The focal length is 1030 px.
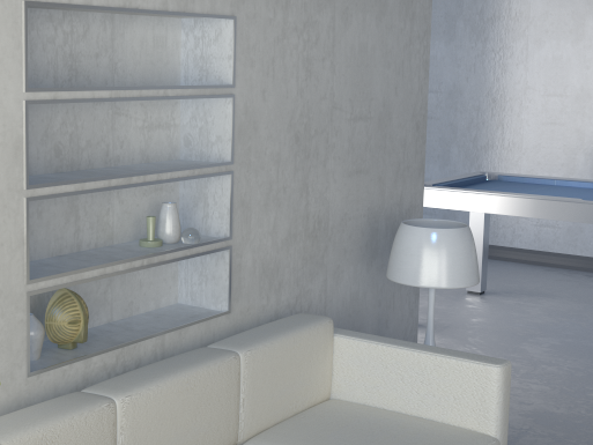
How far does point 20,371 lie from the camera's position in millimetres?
2649

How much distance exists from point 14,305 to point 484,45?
623 centimetres

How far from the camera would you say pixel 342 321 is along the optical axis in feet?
13.6

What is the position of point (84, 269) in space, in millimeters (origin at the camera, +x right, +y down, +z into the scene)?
(-589, 133, 2817)

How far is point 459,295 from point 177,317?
396 centimetres

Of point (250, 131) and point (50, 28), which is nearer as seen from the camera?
point (50, 28)

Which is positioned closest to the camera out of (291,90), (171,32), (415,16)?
(171,32)

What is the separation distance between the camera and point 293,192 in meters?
3.73

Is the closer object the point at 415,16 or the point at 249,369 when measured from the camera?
the point at 249,369

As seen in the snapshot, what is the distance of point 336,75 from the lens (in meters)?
3.91

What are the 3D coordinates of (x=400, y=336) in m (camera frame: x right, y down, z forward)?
(0.45, 0.51, 4.63)

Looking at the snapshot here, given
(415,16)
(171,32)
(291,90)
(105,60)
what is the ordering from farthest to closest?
(415,16) → (291,90) → (171,32) → (105,60)

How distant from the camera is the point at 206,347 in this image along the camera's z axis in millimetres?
3173

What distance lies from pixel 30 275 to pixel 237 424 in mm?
826

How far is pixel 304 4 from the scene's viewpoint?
366 cm

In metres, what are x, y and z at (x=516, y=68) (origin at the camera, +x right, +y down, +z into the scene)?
(1.68, -1.19, 8.10)

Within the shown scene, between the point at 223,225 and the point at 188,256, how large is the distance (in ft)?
0.78

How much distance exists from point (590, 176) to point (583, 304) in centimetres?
138

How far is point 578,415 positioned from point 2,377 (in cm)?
293

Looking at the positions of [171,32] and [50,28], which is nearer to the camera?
[50,28]

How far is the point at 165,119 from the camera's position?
3.40m

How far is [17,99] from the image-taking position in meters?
2.54

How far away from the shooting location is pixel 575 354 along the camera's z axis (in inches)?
224
